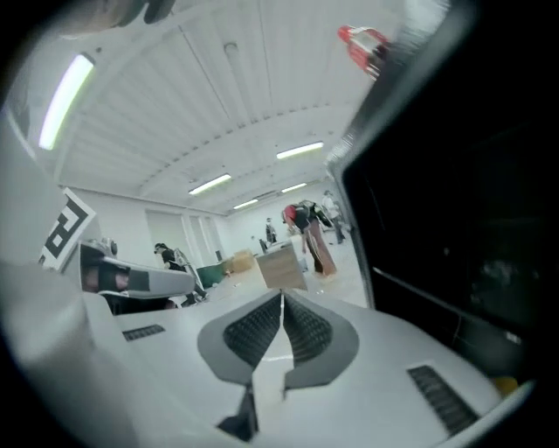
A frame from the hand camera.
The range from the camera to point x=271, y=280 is 146.9 centimetres.
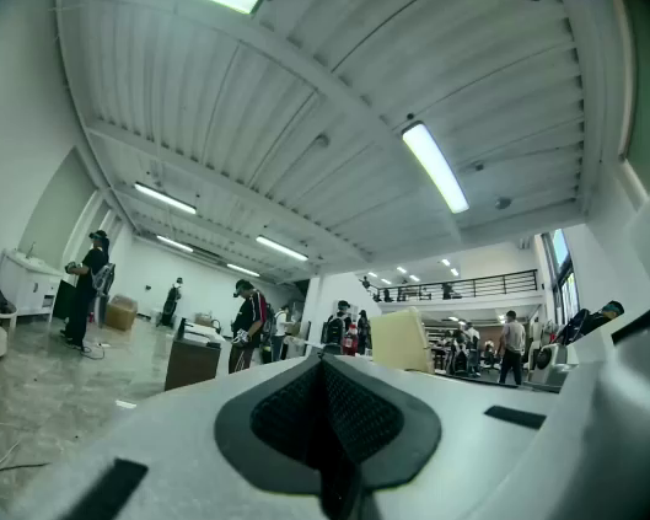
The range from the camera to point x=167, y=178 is 239.3 centimetres.
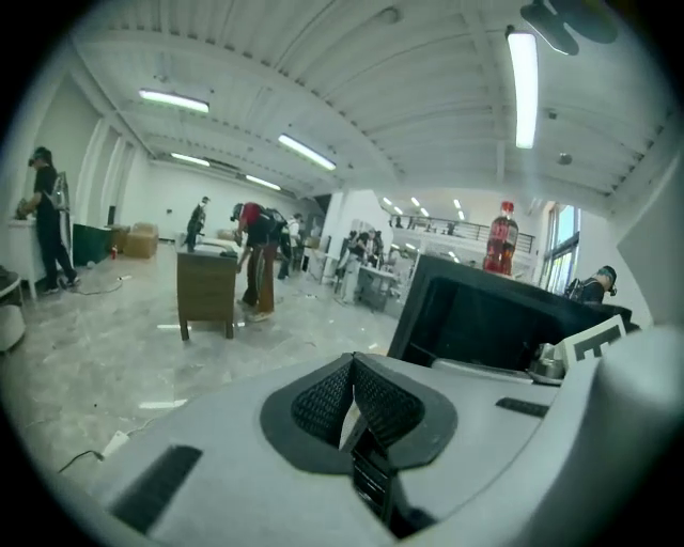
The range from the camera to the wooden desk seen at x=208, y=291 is 101.8 centimetres.
